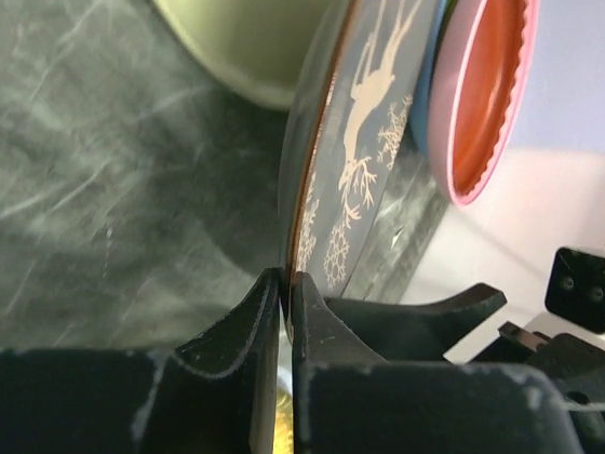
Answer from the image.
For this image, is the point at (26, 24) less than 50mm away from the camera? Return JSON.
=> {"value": false}
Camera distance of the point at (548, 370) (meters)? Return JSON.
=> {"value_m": 0.19}
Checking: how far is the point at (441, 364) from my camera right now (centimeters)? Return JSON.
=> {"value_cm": 3}
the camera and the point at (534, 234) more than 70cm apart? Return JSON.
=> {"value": false}
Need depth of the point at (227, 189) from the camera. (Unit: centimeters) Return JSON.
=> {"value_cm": 21}
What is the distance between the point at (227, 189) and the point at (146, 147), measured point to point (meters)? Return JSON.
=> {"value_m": 0.05}
